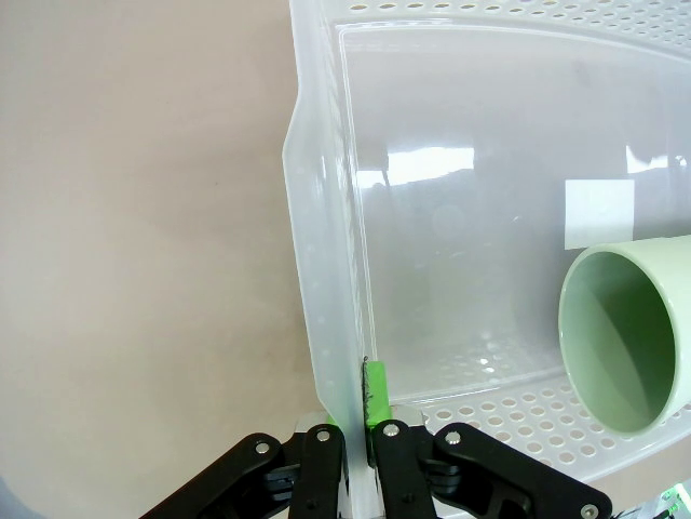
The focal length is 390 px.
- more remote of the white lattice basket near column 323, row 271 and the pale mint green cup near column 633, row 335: pale mint green cup
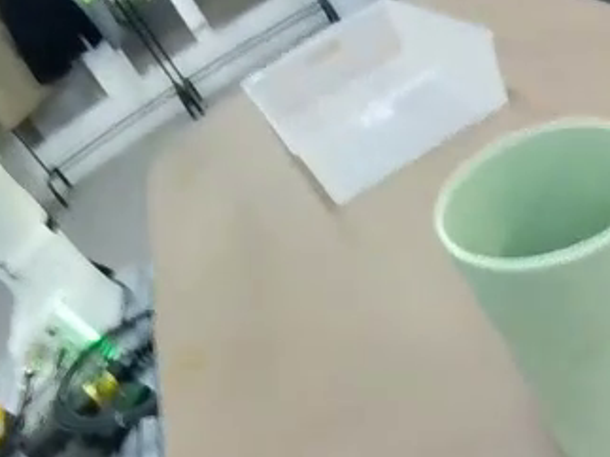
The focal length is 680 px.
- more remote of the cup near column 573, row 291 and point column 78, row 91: point column 78, row 91
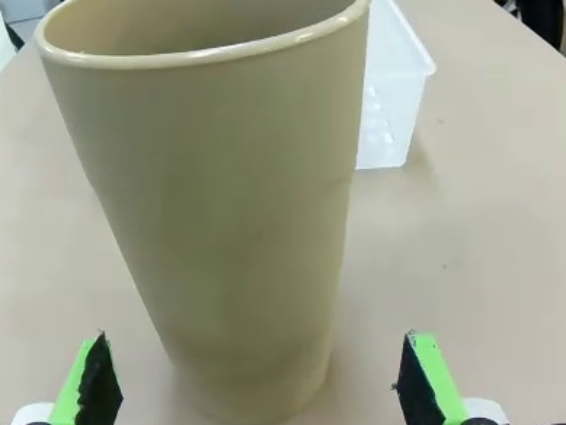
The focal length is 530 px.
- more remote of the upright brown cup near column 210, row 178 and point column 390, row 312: point column 390, row 312
